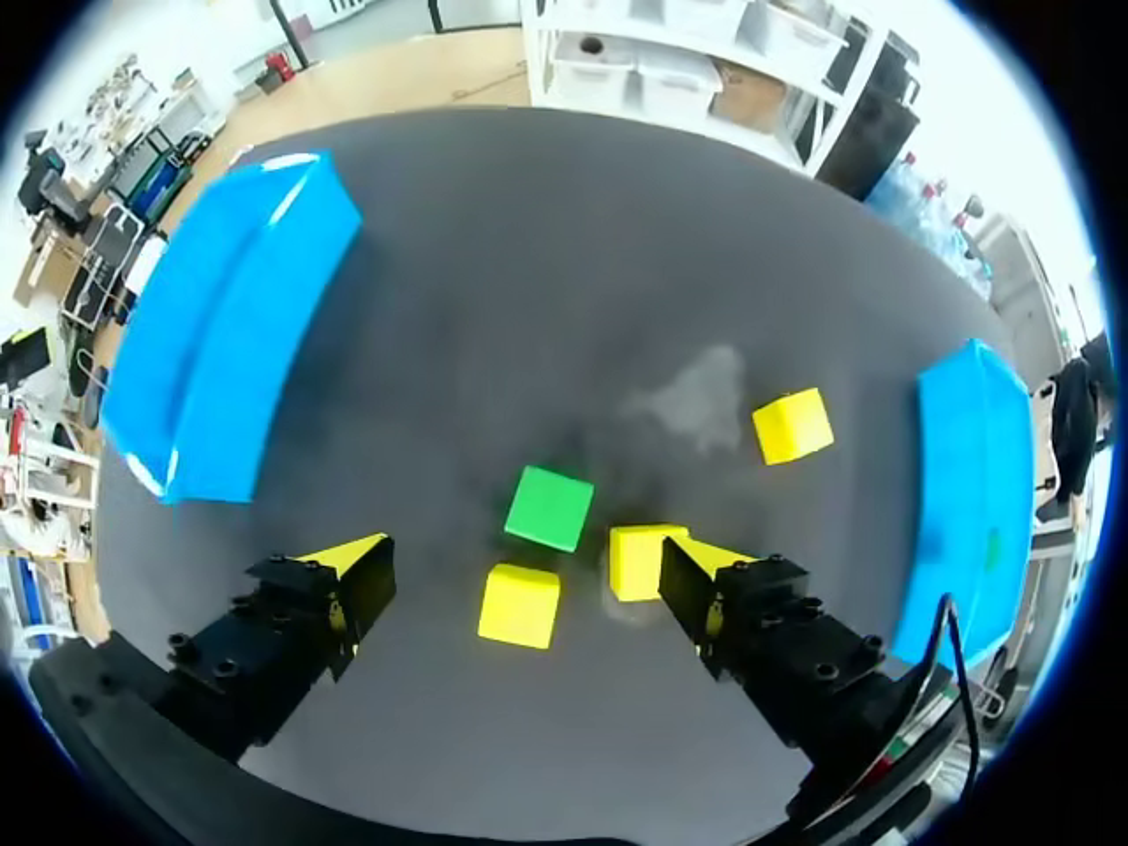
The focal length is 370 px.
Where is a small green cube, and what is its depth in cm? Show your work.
Position in the image: (550, 506)
Opposite edges: (513, 497), (584, 519)
Size in pixels = √((584 − 513)² + (519 − 497)²) = 74 px
Actual size ≈ 2.9 cm
Depth = focal length × actual size / size in pixels = 370 × 2.9 / 74 = 14.5 cm
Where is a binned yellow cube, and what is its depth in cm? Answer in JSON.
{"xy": [637, 545], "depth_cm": 13.7}
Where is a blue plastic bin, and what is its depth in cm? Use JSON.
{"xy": [249, 318], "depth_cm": 15.0}
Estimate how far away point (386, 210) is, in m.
0.224
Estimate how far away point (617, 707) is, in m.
0.142
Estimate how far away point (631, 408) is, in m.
0.179
